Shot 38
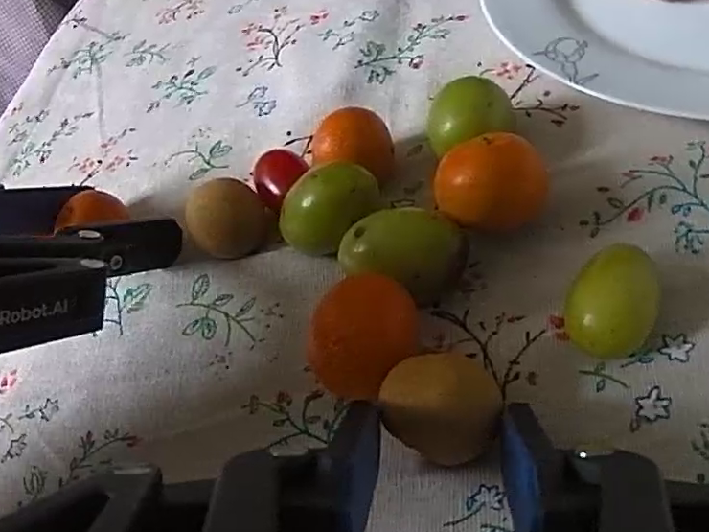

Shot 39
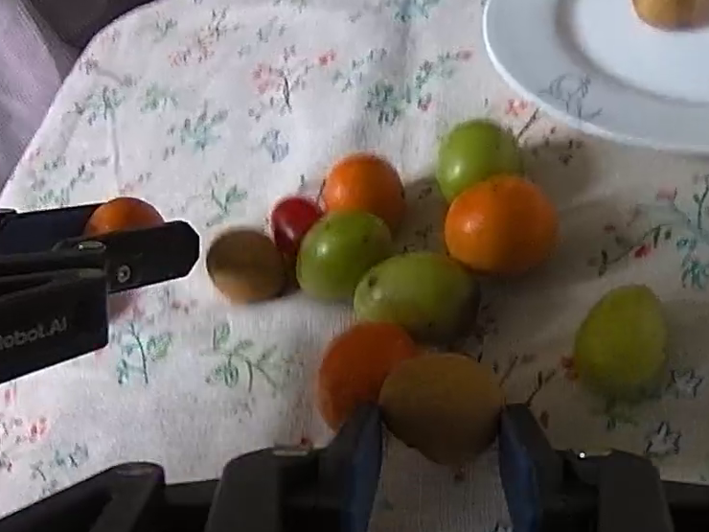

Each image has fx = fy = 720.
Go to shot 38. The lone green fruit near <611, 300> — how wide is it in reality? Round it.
2 cm

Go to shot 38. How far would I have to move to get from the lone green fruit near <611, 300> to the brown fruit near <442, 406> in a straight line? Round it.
5 cm

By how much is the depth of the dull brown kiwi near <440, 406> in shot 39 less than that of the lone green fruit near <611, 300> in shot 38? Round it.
3 cm

